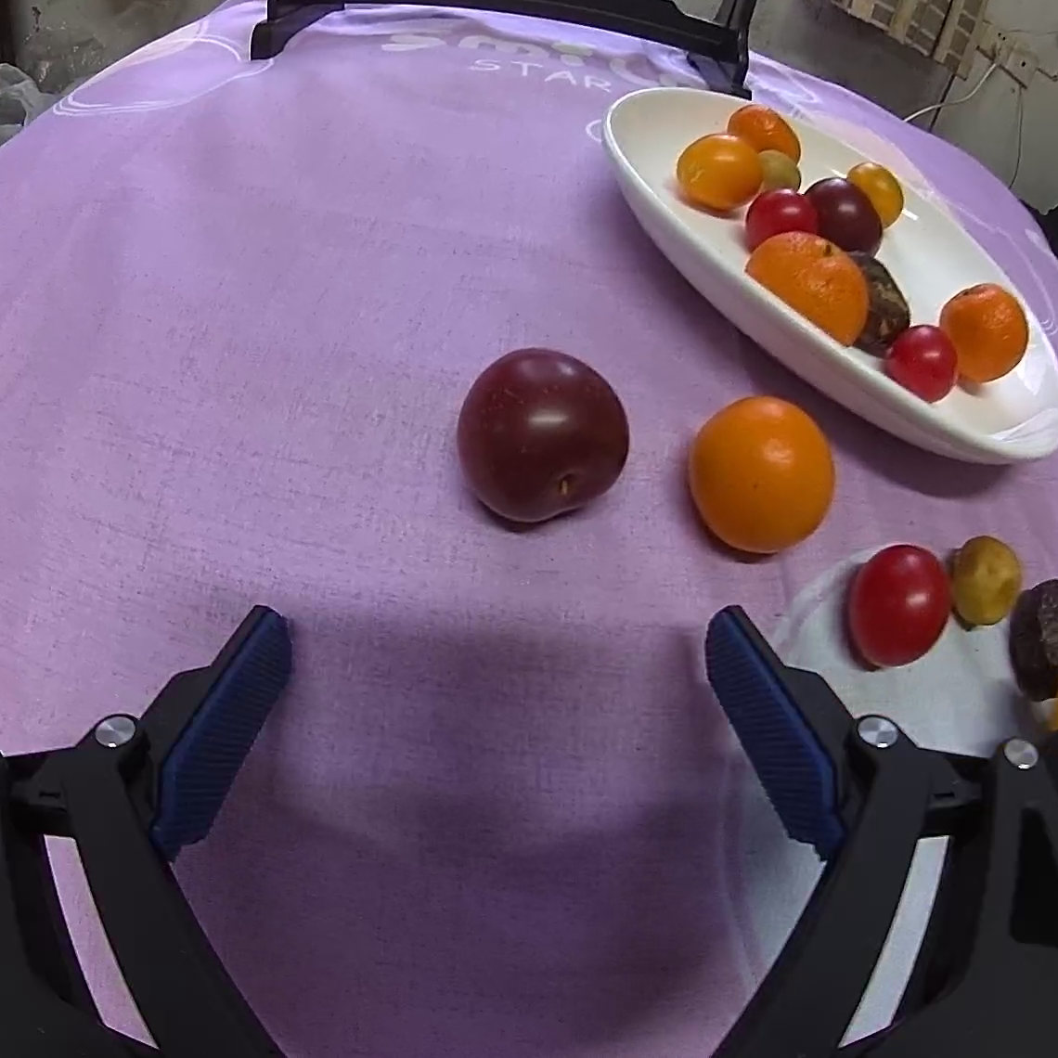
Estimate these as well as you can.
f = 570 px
in this photo, which way does the dark brown round fruit at (543, 427) have to slide to end up at the white plate at (847, 377): right or left? Return JSON.

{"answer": "right"}

Is the width of the dark brown round fruit at (543, 427) greater than 8 cm? Return JSON.

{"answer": false}

To bring the cherry tomato at (899, 590) to the dark brown round fruit at (543, 427), should the robot move it toward the left or the right side of the image? Return JSON.

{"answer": "left"}

Which horizontal direction does the dark brown round fruit at (543, 427) take toward the small yellow fruit at (976, 587) in this image, right or left? Return JSON.

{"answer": "right"}

